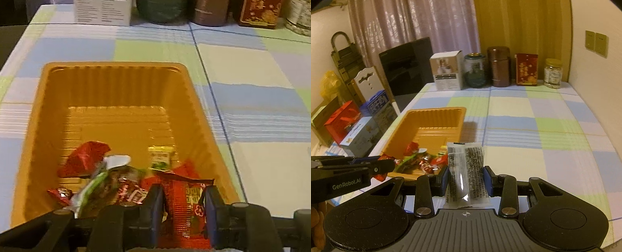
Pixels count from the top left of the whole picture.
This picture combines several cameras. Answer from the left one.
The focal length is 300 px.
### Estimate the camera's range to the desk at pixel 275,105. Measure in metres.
around 0.496 m

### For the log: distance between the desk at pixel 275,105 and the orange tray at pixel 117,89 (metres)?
around 0.270 m

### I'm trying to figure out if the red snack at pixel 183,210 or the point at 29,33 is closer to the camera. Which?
the red snack at pixel 183,210

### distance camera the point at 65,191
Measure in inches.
around 12.3 in

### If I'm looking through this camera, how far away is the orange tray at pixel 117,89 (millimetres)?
around 446 mm

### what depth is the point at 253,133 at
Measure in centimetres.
around 44.0 cm

